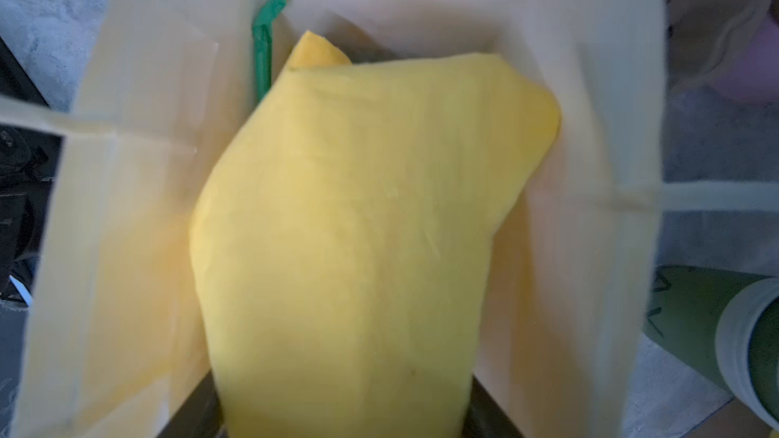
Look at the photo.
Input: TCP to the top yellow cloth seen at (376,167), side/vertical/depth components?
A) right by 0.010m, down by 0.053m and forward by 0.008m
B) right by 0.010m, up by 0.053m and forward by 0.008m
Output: B
